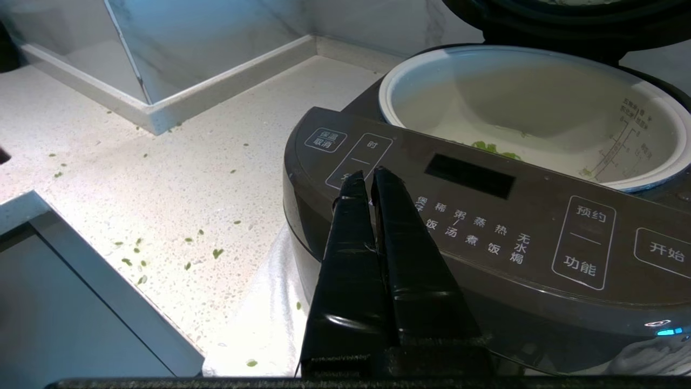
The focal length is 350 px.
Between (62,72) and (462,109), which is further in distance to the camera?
(62,72)

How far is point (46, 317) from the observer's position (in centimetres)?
56.0

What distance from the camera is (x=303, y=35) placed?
730mm

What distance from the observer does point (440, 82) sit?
1.129 feet

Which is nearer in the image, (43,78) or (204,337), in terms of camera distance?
(204,337)

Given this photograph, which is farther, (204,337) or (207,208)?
(207,208)

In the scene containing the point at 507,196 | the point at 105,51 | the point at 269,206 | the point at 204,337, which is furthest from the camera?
the point at 105,51

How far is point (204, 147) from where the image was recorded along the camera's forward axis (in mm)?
477

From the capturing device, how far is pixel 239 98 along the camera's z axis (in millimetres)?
565

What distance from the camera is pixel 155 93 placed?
1.719 ft

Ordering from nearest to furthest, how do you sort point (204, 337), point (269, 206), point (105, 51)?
point (204, 337), point (269, 206), point (105, 51)

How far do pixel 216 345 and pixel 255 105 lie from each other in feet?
1.229

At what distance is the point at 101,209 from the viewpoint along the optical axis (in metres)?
0.400

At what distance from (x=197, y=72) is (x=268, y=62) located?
0.430 feet

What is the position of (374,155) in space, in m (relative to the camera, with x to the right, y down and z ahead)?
(0.015, -0.022, 0.183)

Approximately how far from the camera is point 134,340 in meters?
0.717

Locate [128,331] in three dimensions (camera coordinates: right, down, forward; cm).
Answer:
(-44.0, 27.1, 69.3)

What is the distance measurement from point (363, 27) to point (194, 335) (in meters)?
0.673

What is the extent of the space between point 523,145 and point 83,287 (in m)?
0.697

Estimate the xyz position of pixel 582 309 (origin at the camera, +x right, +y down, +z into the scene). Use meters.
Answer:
(0.083, 0.039, 0.120)

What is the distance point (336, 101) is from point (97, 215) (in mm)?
359

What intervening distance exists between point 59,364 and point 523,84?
0.848m

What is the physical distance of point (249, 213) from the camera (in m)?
0.389
